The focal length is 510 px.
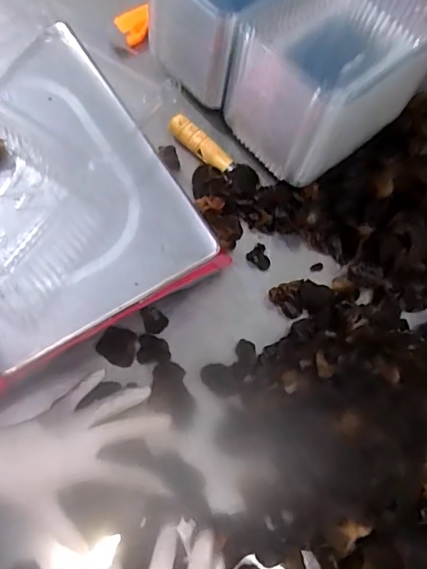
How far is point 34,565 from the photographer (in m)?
0.442

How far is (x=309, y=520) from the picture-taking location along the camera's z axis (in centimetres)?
47.9

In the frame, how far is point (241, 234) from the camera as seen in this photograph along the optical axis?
0.570 m

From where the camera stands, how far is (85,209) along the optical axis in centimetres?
46.0

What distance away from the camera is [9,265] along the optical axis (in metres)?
0.427

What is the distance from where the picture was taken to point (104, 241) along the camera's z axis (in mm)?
450

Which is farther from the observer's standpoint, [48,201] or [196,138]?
[196,138]

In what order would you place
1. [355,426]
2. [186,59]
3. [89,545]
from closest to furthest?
[89,545] < [355,426] < [186,59]

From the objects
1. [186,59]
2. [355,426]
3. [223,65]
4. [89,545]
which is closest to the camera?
[89,545]

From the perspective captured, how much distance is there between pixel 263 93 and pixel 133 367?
0.323 m

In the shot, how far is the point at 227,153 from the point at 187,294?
0.598 ft

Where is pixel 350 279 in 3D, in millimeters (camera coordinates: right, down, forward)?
(142, -6, 566)

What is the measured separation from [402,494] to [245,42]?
44.4 centimetres

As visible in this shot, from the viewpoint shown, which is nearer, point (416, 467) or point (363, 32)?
point (416, 467)

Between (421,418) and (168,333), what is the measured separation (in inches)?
9.76

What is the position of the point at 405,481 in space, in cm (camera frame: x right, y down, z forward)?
(16.4, 17.2, 47.2)

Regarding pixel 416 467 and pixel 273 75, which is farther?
pixel 273 75

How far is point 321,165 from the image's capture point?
21.83 inches

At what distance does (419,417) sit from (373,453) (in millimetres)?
53

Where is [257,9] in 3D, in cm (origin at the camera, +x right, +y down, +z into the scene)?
(3.9, -26.2, 49.1)

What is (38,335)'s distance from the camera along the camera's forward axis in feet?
1.355

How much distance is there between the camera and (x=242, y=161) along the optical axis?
24.15 inches

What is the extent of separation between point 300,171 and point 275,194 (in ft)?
0.146
